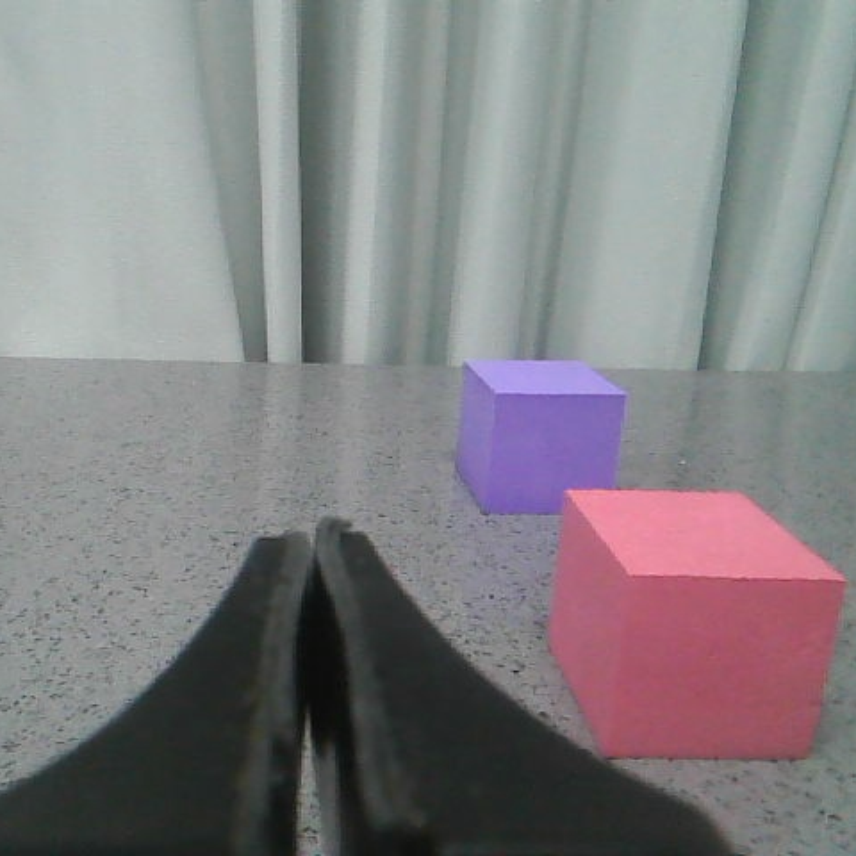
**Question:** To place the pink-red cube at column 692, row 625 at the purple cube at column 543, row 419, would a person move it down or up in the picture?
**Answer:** up

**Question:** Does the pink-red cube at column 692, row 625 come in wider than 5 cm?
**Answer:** Yes.

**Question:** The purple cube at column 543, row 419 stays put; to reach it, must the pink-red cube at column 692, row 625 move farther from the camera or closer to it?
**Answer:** farther

